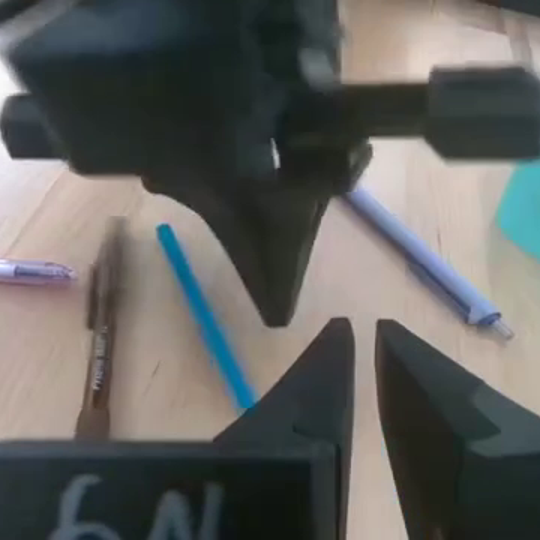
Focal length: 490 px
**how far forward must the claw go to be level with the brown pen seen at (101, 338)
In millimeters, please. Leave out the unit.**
84

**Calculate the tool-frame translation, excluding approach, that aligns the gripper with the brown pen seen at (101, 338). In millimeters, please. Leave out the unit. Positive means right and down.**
-97, 43

